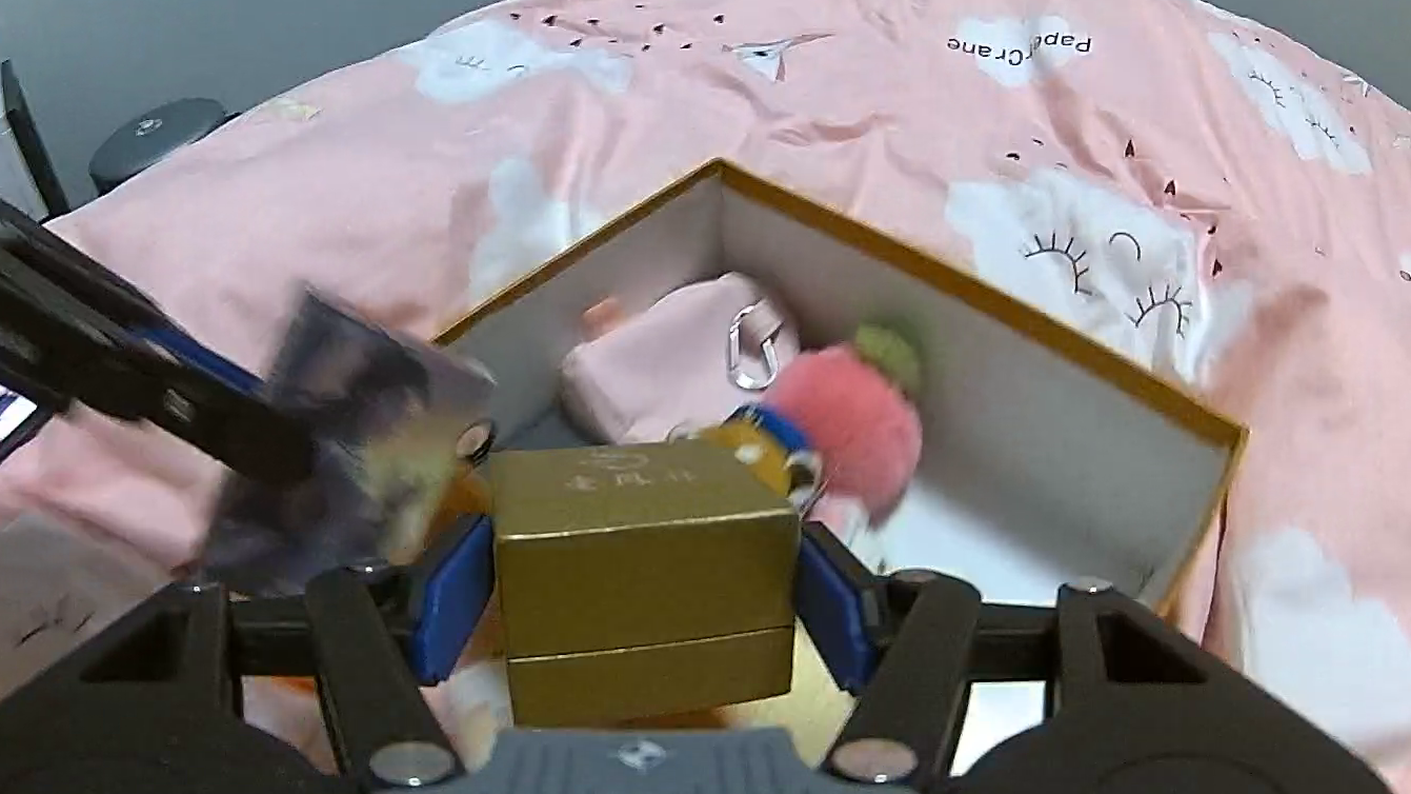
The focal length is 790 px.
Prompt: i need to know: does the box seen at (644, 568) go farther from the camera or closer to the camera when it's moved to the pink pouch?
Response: farther

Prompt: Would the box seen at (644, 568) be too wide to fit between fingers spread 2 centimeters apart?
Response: Yes.

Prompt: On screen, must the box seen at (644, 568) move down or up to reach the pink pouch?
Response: up

